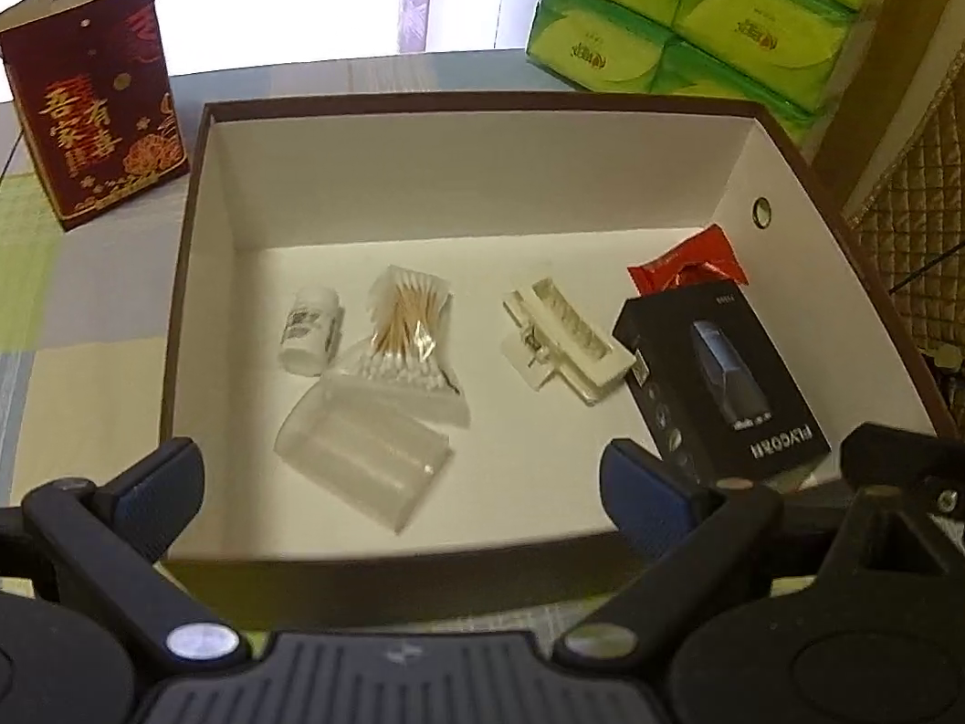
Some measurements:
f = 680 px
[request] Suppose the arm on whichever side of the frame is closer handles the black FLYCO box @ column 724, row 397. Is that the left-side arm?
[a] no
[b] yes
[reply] [a] no
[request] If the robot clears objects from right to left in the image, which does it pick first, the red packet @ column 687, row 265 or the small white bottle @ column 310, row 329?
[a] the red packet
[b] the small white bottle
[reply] [a] the red packet
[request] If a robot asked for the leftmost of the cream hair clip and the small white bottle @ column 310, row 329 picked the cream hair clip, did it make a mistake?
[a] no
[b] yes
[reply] [b] yes
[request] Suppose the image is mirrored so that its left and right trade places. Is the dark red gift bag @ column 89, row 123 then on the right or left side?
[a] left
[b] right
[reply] [b] right
